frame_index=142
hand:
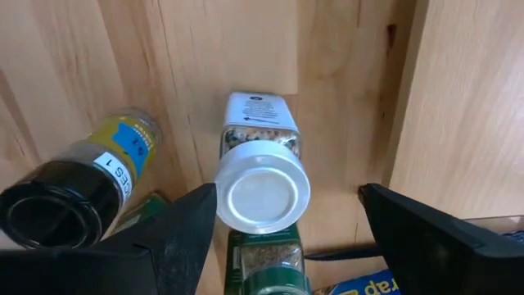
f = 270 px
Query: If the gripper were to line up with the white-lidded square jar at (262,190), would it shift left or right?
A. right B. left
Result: B
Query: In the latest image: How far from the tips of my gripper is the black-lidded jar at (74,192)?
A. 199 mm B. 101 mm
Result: B
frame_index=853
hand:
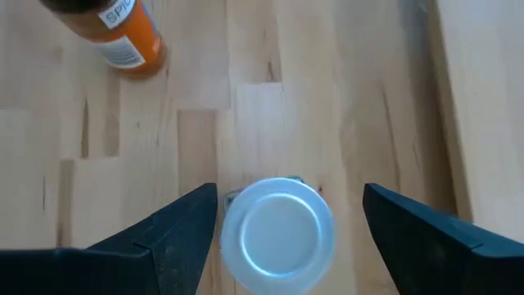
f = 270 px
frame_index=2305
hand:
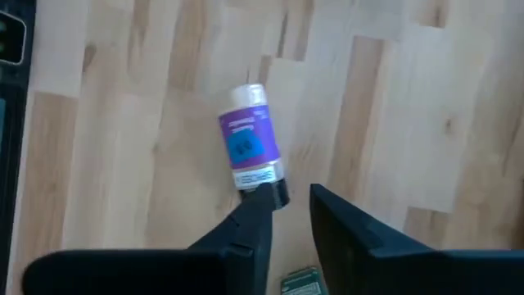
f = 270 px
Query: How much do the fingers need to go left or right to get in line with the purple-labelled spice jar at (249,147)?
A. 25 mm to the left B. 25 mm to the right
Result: A
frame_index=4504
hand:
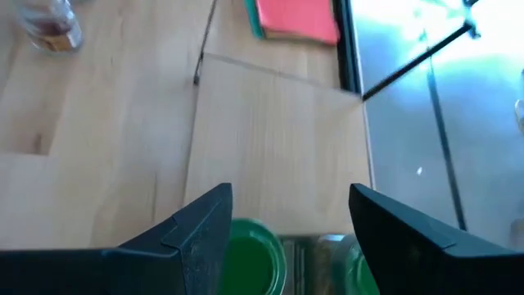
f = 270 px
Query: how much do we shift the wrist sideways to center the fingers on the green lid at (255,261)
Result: 16 mm to the left
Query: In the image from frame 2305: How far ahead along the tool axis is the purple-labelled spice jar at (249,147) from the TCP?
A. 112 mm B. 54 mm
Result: A
